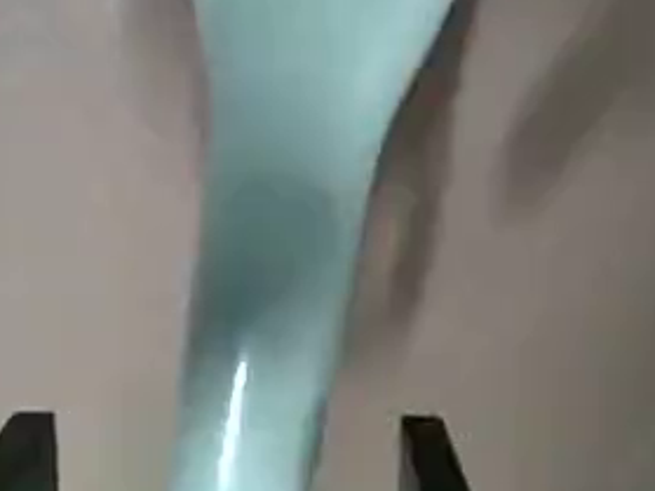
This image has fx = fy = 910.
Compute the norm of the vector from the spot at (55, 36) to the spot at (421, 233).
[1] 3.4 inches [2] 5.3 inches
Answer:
[1]
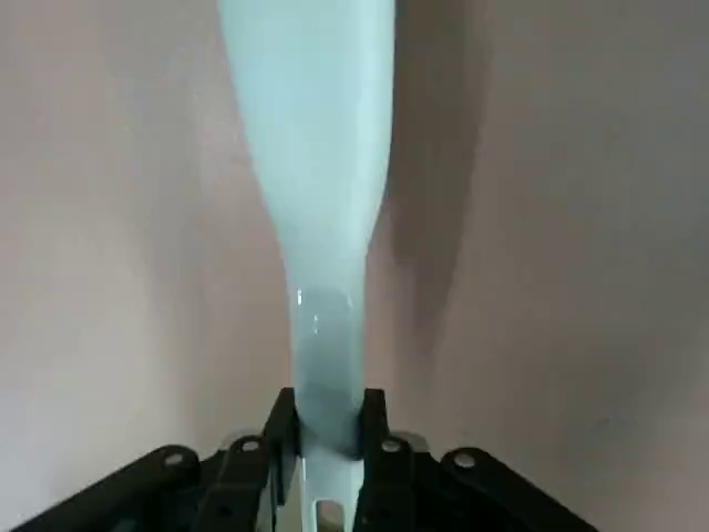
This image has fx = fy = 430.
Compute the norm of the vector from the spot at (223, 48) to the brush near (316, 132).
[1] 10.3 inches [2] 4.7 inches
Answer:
[2]
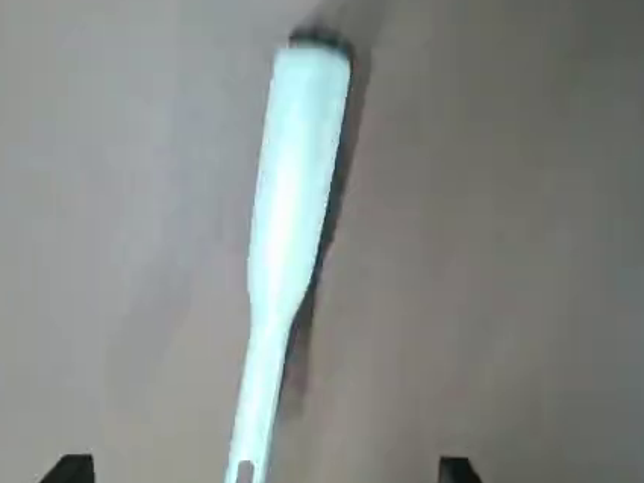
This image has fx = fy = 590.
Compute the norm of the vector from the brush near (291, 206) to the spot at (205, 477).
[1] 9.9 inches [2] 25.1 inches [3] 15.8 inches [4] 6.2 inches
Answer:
[1]
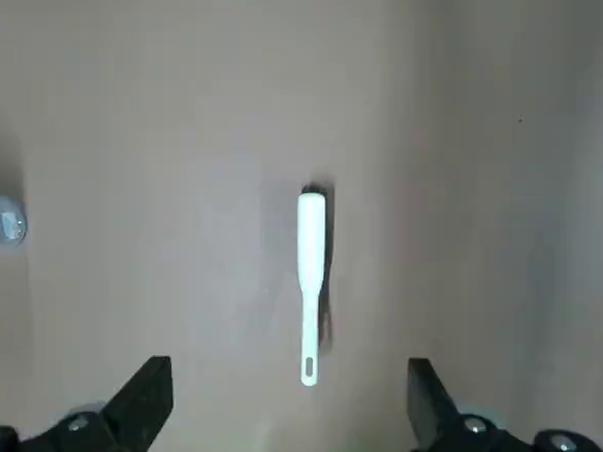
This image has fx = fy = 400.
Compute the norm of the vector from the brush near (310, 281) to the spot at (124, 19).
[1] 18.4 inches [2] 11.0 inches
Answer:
[1]
